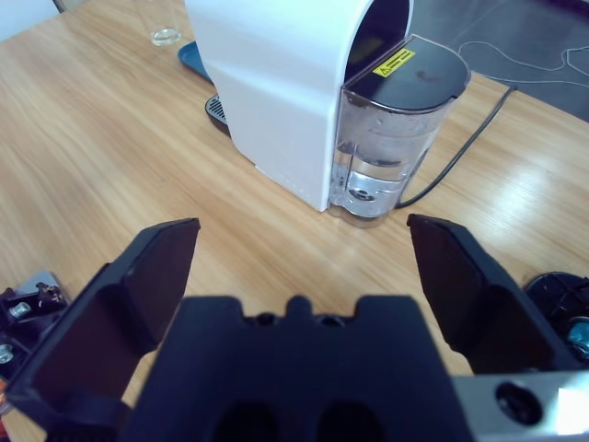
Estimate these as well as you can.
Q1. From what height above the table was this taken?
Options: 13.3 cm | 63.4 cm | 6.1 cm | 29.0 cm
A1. 29.0 cm

